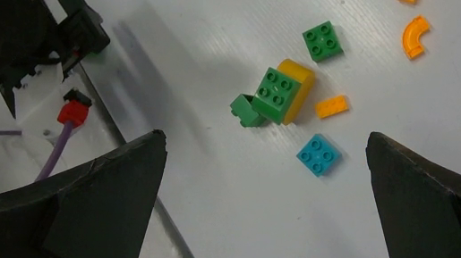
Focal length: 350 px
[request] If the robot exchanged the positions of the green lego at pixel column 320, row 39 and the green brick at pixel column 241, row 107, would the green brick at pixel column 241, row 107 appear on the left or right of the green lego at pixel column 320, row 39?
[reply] Right
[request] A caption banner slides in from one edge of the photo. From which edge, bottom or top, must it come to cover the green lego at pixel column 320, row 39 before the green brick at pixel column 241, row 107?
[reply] Top
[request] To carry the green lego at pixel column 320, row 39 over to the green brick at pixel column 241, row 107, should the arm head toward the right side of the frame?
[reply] No
